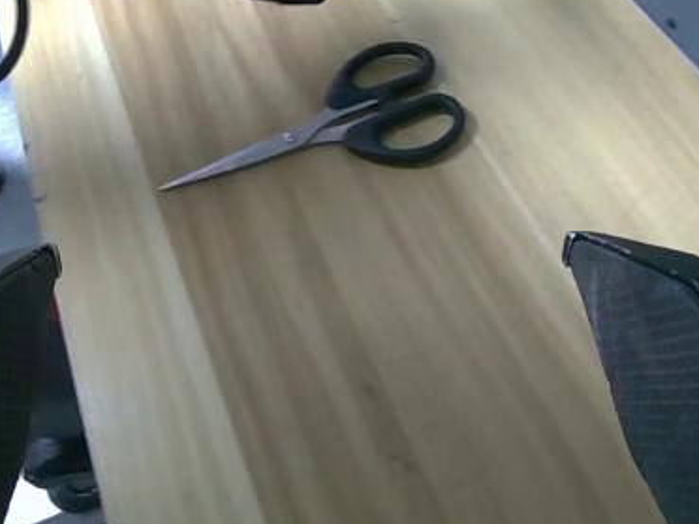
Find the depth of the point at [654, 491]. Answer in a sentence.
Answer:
The range from the camera to the point at [654, 491] is 9.2 cm.
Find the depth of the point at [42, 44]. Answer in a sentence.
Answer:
The range from the camera to the point at [42, 44] is 36.4 cm.
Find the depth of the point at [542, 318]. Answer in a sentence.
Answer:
The range from the camera to the point at [542, 318] is 28.6 cm.
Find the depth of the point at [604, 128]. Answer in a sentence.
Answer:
The range from the camera to the point at [604, 128] is 31.9 cm.
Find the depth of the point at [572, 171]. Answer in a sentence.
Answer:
The range from the camera to the point at [572, 171] is 31.1 cm.
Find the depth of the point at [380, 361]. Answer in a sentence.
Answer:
The range from the camera to the point at [380, 361] is 28.3 cm.
